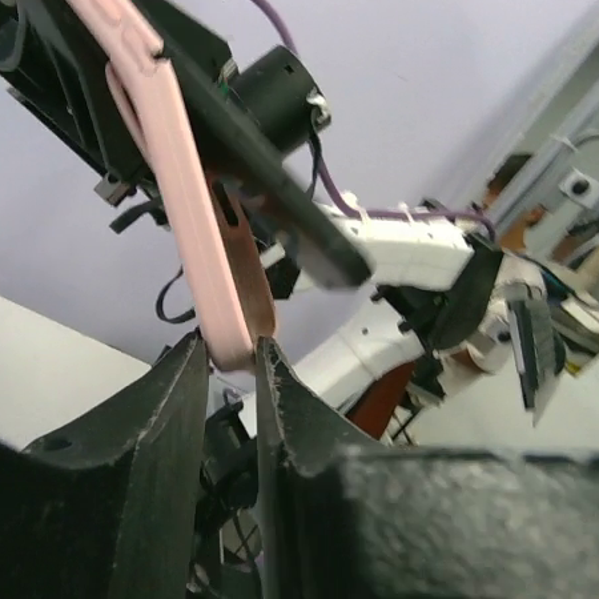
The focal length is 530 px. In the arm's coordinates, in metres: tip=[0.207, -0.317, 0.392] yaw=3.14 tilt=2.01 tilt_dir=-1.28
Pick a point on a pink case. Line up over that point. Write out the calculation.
Pink case: pixel (236, 313)
Where the gripper would land: (228, 345)
Offset right in the image ~ -0.005 m
Offset up in the image ~ -0.007 m, ignoring height (the point only appears above the landing spot because of the viewpoint)
Image right, in the arm's axes = (cos(yaw), sin(yaw)) = (cos(3.14), sin(3.14)) = (-1.000, 0.002)
Image up, in the arm's axes = (-sin(yaw), cos(yaw)) = (-0.002, -1.000)
Move = offset right * image right + offset up * image up = -0.005 * (-1.000, 0.002) + (-0.007) * (-0.002, -1.000) = (0.005, 0.007) m
Target = tip + move = (0.207, -0.317) + (0.005, 0.007) = (0.212, -0.310) m
Distance to move = sqrt(0.005**2 + 0.007**2) = 0.009 m
Lined up already (within 0.02 m)? 0.009 < 0.02, so yes
